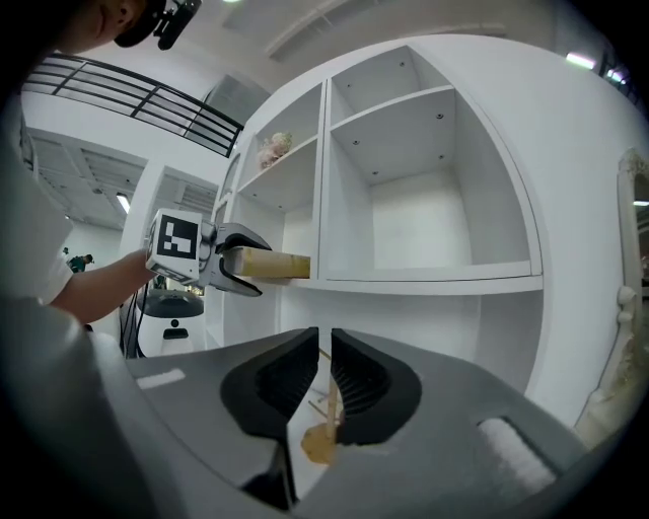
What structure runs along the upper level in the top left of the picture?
A black metal railing
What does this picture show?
A wide-angle wrist-camera view shows a person using a hand-held gripper to hold a yellowish object by a white shelving unit, with another gripper's black jaws in the foreground.
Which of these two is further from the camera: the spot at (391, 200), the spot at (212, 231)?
The spot at (391, 200).
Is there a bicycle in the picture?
No, there is no bicycle in view.
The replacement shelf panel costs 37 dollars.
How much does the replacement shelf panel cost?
37 dollars
